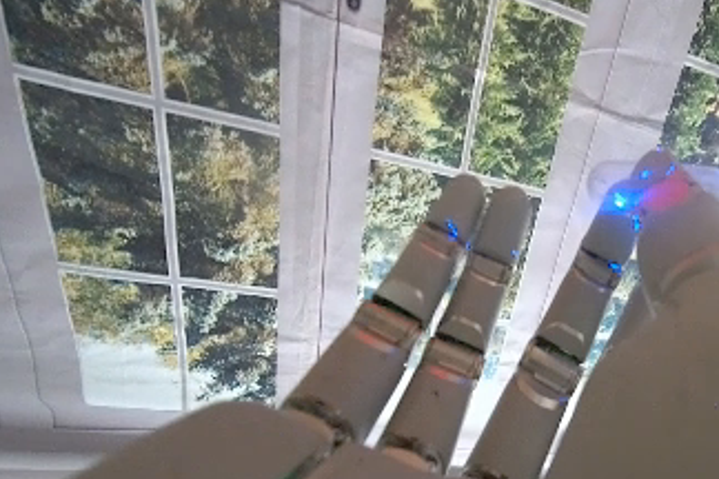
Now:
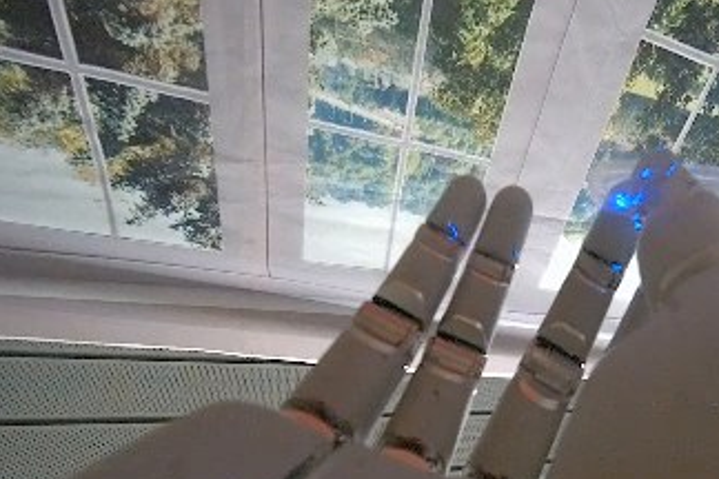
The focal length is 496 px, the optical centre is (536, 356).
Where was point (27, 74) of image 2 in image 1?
[139, 289]
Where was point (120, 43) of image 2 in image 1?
[214, 260]
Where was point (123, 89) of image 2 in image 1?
[210, 293]
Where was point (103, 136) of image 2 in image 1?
[188, 330]
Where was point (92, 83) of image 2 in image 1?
[186, 290]
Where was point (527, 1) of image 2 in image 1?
[535, 200]
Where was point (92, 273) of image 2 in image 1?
hidden
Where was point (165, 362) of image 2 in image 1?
out of view
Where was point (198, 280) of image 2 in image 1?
hidden
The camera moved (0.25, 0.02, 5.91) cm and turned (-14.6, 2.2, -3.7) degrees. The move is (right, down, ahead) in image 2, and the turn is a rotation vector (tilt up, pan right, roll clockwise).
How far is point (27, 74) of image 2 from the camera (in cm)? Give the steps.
Same point in image 1: (139, 289)
Lens distortion: small, but non-square pixels can throw off triangulation
Estimated depth ≈ 49.6 cm
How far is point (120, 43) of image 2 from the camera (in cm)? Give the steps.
Same point in image 1: (214, 260)
Lens distortion: small, but non-square pixels can throw off triangulation
Estimated depth ≈ 49.6 cm
